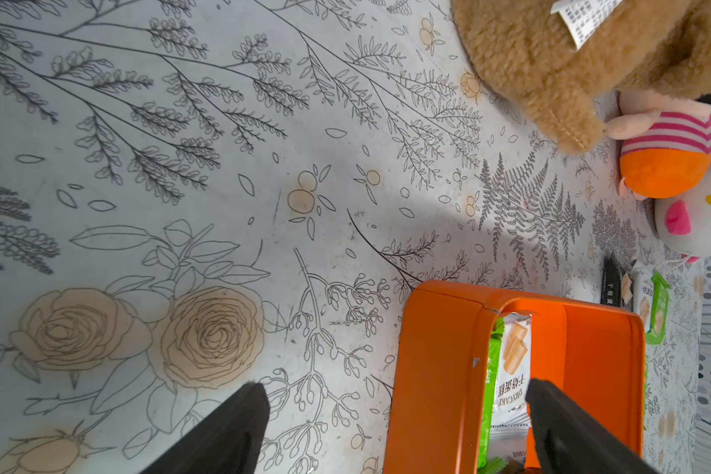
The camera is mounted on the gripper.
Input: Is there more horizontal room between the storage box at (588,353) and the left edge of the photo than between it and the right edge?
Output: Yes
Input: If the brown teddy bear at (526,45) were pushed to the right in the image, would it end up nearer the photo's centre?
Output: No
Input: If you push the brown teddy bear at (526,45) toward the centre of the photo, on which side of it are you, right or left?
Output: Right
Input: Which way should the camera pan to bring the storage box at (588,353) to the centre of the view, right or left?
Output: Right
